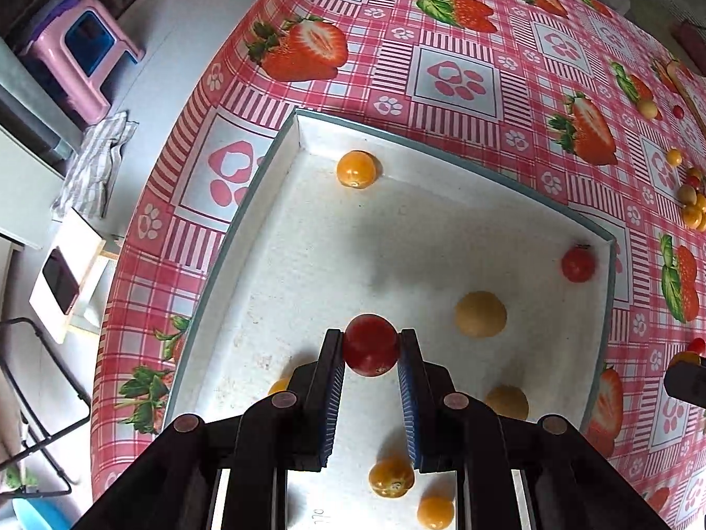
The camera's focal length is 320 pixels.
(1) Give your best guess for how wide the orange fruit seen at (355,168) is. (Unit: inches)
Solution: roughly 0.9 inches
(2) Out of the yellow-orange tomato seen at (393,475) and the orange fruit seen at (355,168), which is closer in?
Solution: the yellow-orange tomato
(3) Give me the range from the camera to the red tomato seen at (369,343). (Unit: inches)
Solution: roughly 4.4 inches
